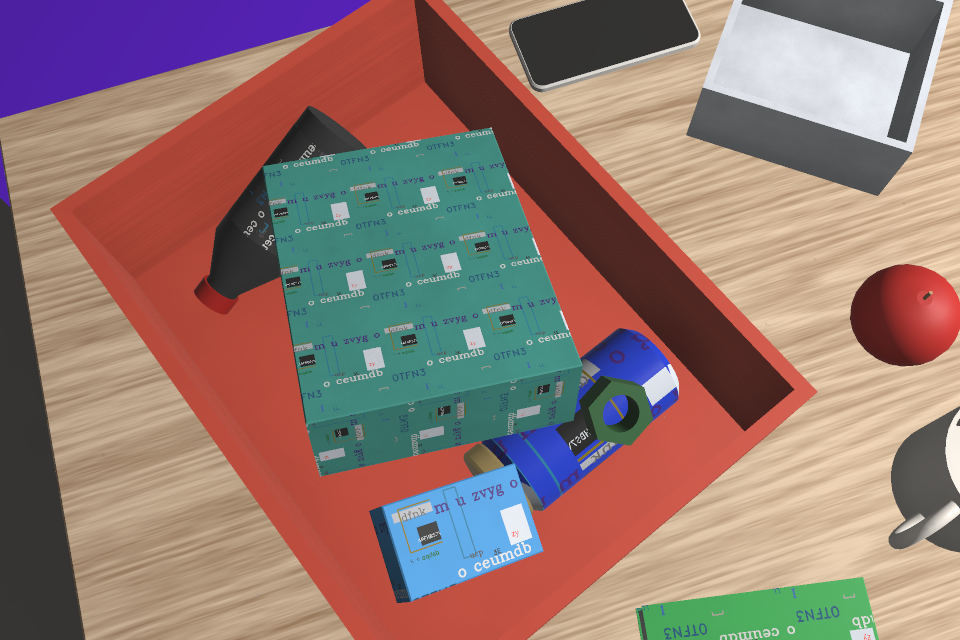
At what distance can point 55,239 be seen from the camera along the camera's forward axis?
2.451ft

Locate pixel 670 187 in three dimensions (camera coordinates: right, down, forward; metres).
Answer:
(0.151, -0.105, 0.751)

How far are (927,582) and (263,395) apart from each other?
0.48 meters

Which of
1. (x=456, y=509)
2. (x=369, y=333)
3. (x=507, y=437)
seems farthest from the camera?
(x=507, y=437)

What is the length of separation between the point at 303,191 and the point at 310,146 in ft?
0.25

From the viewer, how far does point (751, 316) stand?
713 millimetres

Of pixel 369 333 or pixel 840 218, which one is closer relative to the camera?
pixel 369 333

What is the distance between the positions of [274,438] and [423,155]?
0.23 m

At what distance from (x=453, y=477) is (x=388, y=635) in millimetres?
117

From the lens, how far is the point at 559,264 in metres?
0.73

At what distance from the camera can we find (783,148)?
28.92 inches

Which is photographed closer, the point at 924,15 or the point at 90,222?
the point at 90,222

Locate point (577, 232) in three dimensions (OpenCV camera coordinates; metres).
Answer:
(0.073, -0.065, 0.709)

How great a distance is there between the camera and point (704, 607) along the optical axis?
0.61 m

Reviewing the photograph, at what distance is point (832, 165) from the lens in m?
0.73

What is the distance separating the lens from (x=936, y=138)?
761 mm

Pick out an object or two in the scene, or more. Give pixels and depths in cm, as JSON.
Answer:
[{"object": "phone", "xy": [599, 38], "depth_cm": 79.1}, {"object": "mug", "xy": [929, 485], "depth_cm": 61.1}]

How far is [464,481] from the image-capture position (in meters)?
0.57
